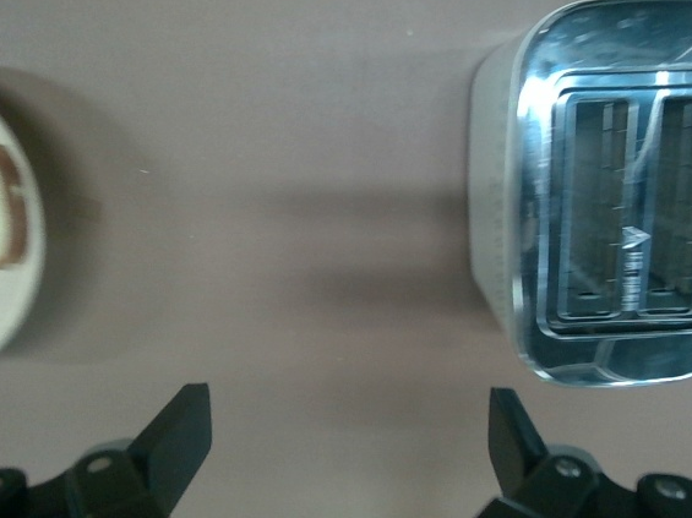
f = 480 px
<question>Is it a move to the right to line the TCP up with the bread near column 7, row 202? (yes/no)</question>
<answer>No.</answer>
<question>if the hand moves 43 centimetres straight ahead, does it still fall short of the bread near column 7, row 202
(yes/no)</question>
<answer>No.</answer>
